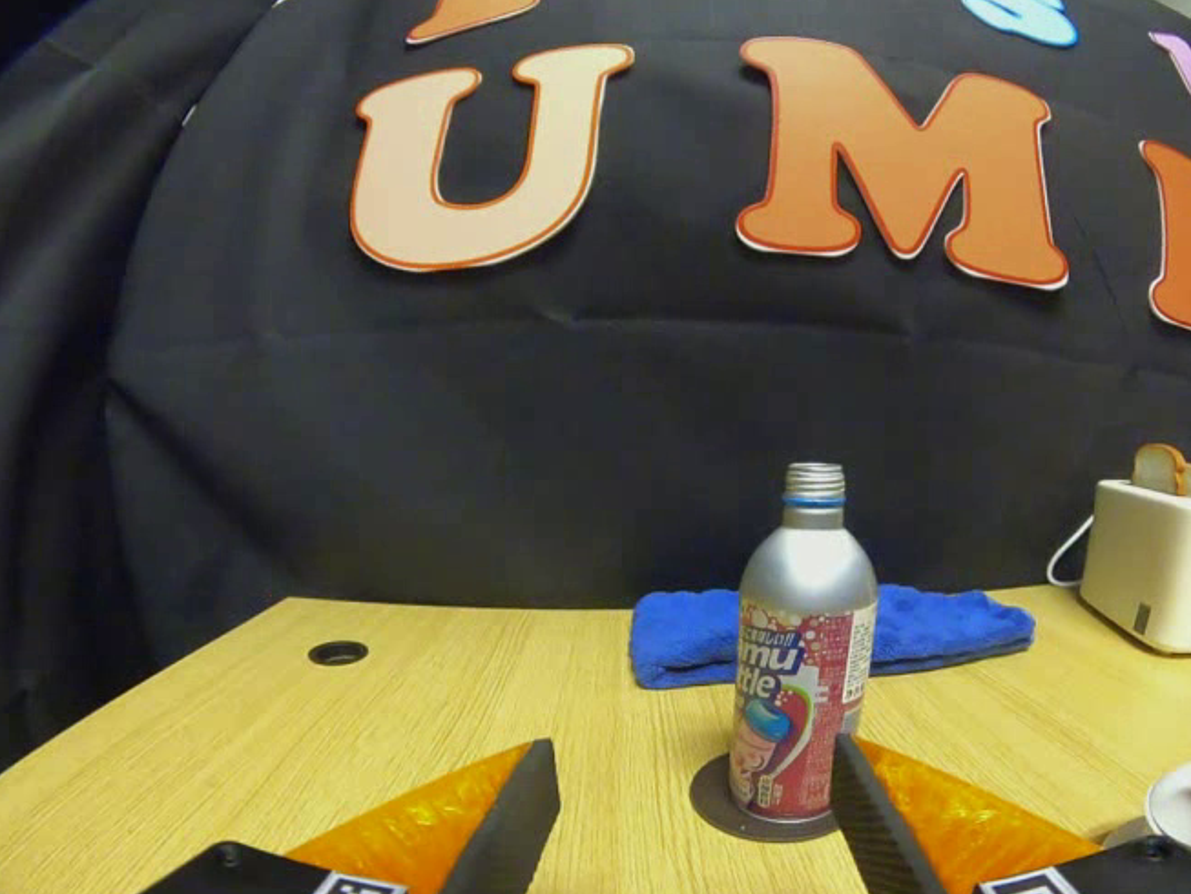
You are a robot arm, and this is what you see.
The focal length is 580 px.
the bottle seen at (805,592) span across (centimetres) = 6
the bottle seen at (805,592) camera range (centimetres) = 23
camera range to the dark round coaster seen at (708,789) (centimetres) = 30
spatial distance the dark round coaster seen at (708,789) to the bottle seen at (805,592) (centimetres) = 16
